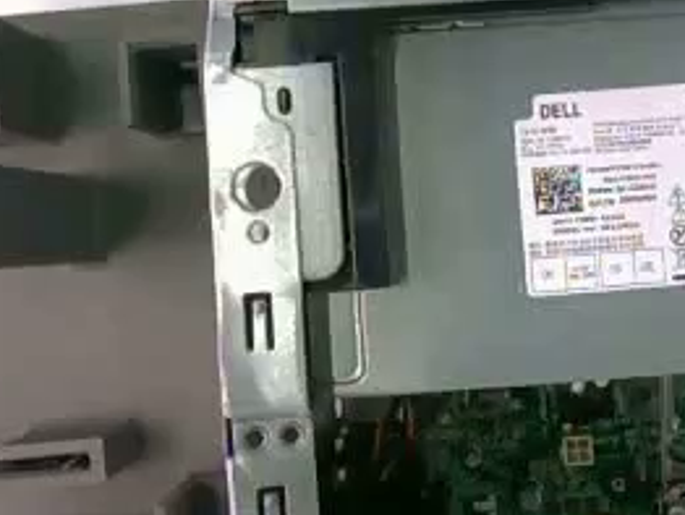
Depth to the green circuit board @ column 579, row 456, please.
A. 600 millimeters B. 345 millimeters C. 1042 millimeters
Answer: B.
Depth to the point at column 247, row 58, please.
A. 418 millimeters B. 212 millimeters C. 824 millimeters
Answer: B.
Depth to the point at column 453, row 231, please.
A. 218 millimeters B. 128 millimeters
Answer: A.
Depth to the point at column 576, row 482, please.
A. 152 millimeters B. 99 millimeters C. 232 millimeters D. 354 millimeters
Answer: D.
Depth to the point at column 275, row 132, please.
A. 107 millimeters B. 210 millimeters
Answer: B.
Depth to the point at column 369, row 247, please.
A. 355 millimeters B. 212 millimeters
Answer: B.
